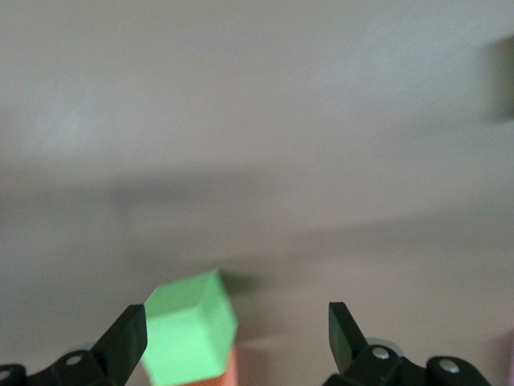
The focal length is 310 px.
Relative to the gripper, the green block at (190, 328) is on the left.
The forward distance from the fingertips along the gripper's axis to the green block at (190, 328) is 0.049 metres.
